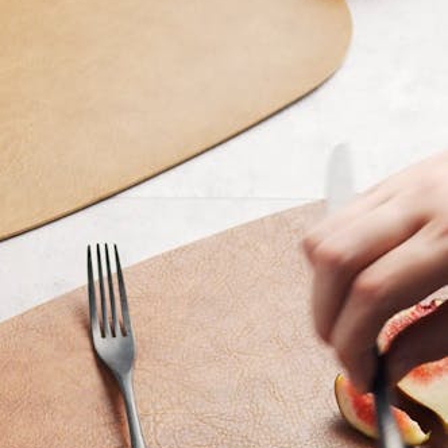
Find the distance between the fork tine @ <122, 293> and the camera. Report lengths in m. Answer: 0.863 metres.
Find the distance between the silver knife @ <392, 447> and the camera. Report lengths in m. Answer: 0.718 metres.
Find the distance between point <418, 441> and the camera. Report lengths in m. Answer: 0.802 metres.
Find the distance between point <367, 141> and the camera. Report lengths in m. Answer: 0.999 metres.
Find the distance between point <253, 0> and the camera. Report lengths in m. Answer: 1.063 metres.
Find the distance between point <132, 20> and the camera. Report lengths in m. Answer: 1.053 metres.
